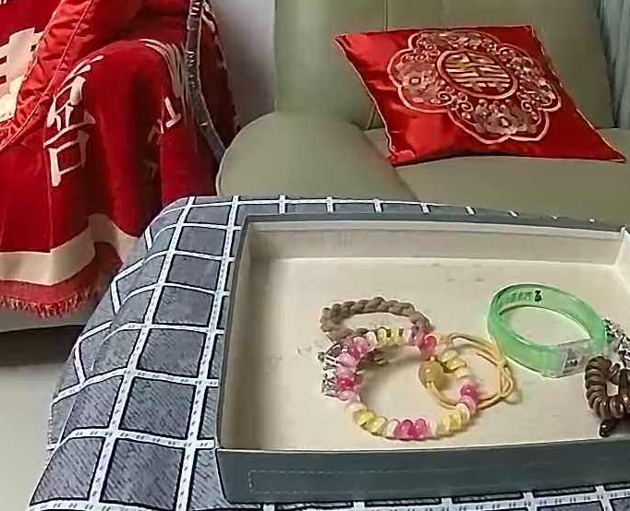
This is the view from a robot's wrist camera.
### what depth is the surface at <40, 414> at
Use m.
1.001

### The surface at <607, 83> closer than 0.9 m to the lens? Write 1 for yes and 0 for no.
0

